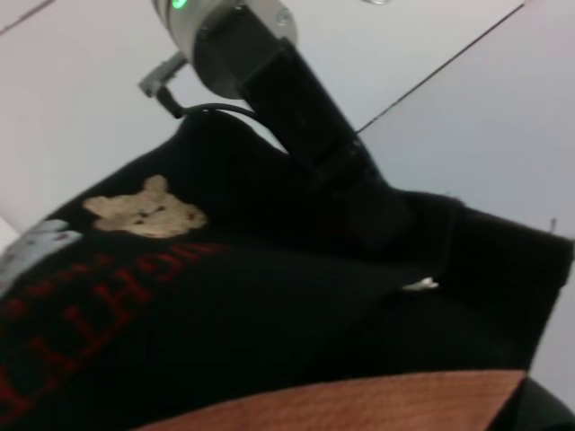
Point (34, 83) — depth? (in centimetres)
62.7cm
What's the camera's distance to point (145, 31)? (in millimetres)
634mm
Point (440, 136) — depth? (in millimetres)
703mm
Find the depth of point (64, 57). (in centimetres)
62.3cm
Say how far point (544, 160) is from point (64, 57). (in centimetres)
56.7cm
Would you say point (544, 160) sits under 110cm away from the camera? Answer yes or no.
yes
